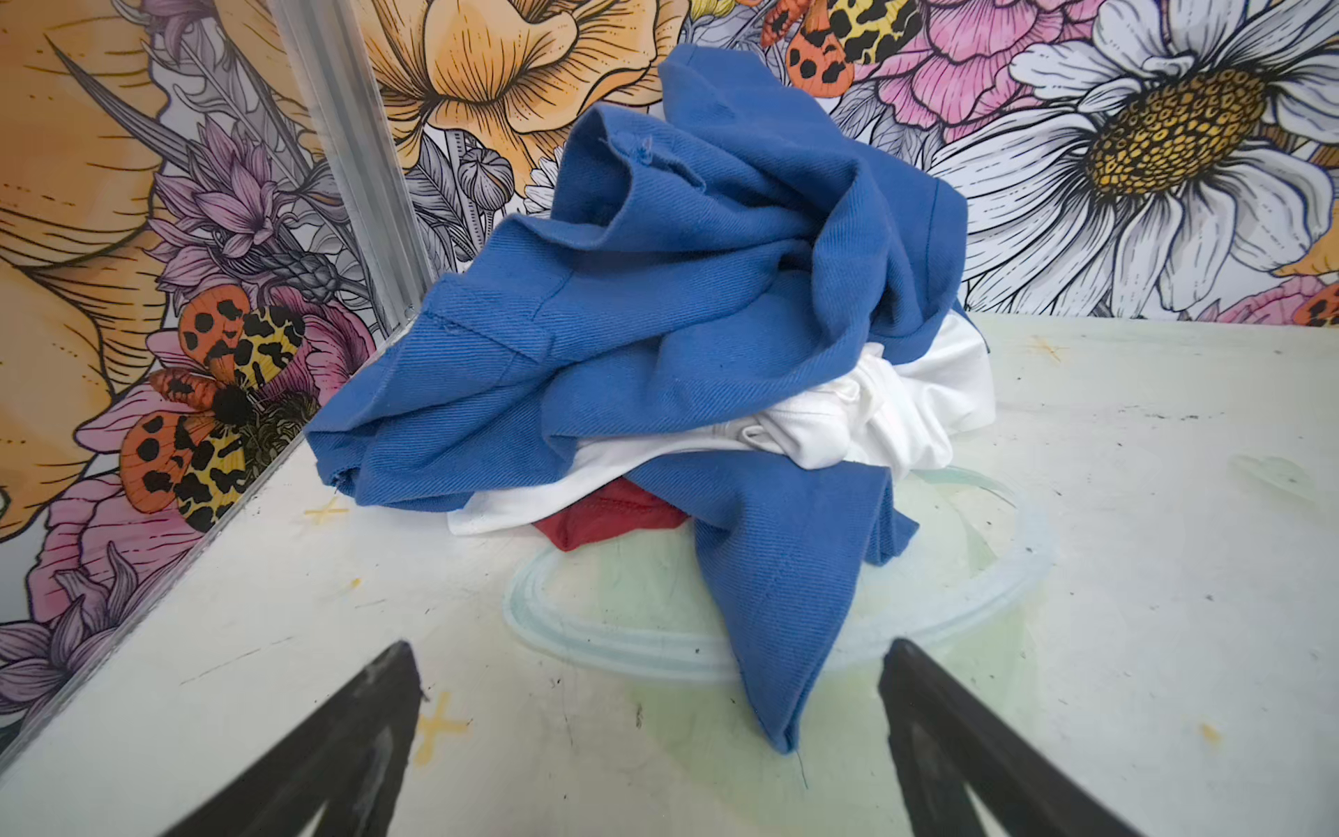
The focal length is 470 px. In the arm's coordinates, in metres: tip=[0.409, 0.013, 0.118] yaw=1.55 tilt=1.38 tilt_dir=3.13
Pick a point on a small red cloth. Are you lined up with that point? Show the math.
Small red cloth: pixel (621, 510)
Going straight down, the gripper lands at: (652, 830)
Gap right in the image ≈ -0.015 m
Gap up in the image ≈ 0.109 m
Image right, in the arm's axes = (cos(yaw), sin(yaw)) = (cos(1.55), sin(1.55)) = (0.021, 1.000)
Image up, in the arm's axes = (-sin(yaw), cos(yaw)) = (-1.000, 0.021)
Move = gap right · image right + gap up · image up = -0.015 · (0.021, 1.000) + 0.109 · (-1.000, 0.021) = (-0.109, -0.013) m
Goal = tip + move = (0.409, 0.013) + (-0.109, -0.013) = (0.300, 0.000) m
Distance to move = √((-0.109)² + (-0.013)²) = 0.110 m
Lined up (within 0.02 m)? 0.110 ≥ 0.02, so no
